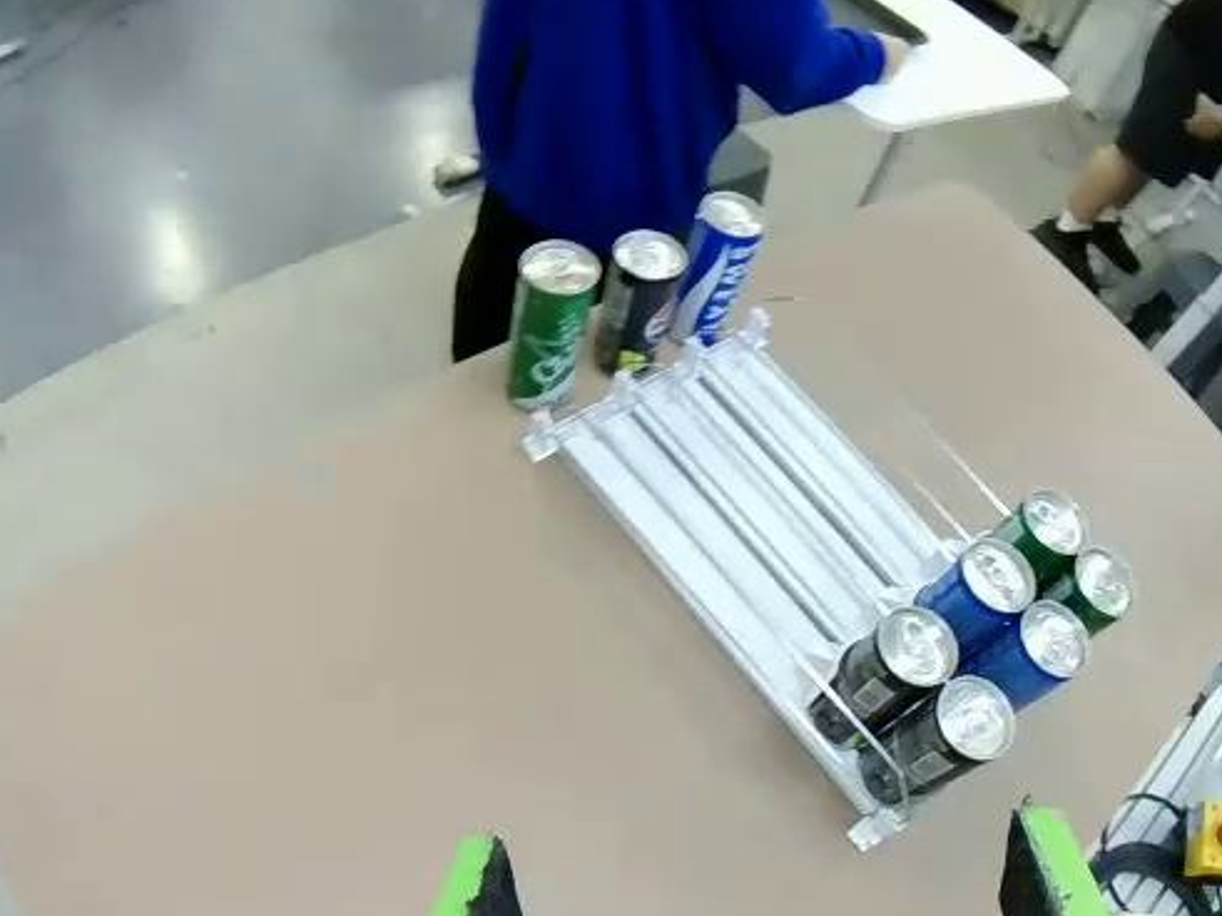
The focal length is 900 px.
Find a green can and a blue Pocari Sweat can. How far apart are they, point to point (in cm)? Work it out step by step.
Green can: at (558, 272), depth ≈ 56.8 cm
Blue Pocari Sweat can: at (984, 593), depth ≈ 53.2 cm
Offset across the image ≈ 34.1 cm
Depth offset = 56.8 − 53.2 = 3.6 cm
Total distance = √(offset across the image² + depth offset²) = √(34.1² + 3.6²) = 34.3 cm
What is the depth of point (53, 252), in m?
1.622
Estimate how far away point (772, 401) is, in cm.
73.5
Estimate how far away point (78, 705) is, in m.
0.483
